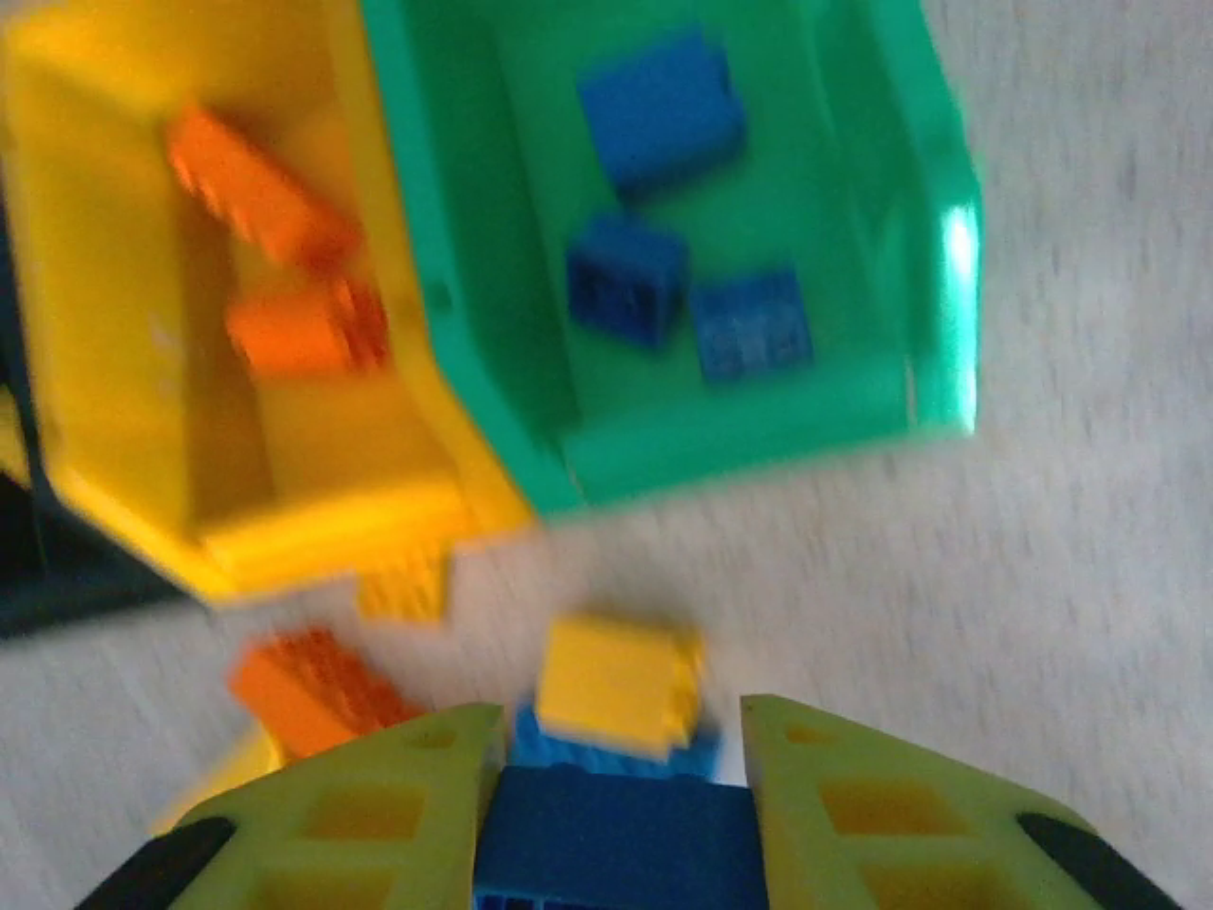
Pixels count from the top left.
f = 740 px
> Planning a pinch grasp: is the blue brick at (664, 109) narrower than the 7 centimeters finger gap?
Yes.
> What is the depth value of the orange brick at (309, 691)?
I'd say 0.238 meters.
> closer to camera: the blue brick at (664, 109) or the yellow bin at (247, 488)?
It's the blue brick.
